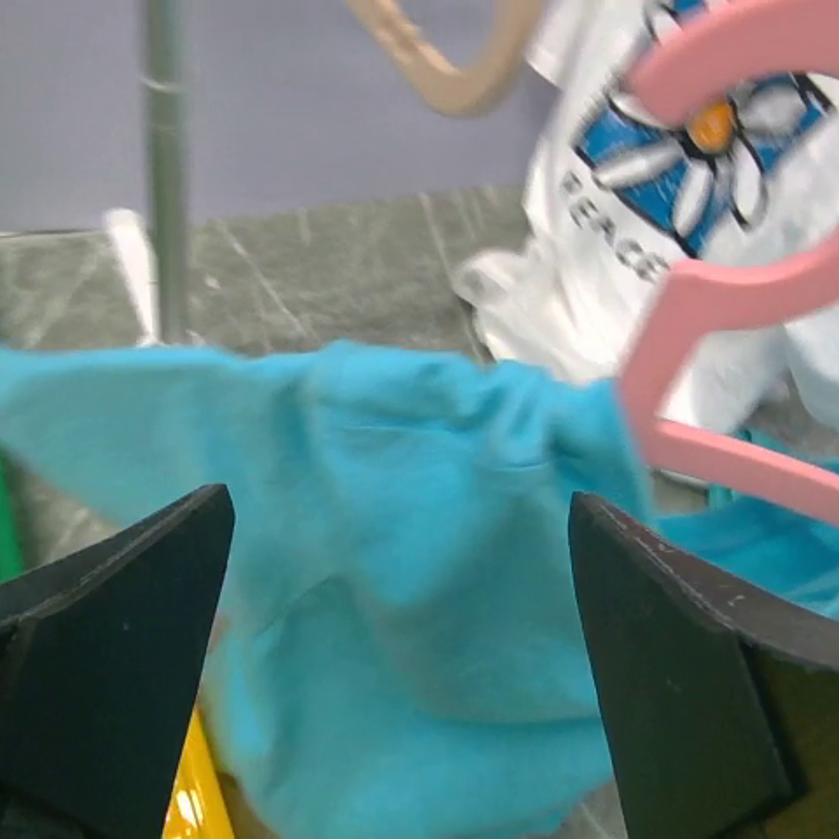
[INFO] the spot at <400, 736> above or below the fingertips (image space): below
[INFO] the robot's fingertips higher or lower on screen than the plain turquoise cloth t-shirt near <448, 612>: higher
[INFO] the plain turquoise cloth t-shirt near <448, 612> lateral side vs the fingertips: right
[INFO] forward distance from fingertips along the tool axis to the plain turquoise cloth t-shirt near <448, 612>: 2.2 cm
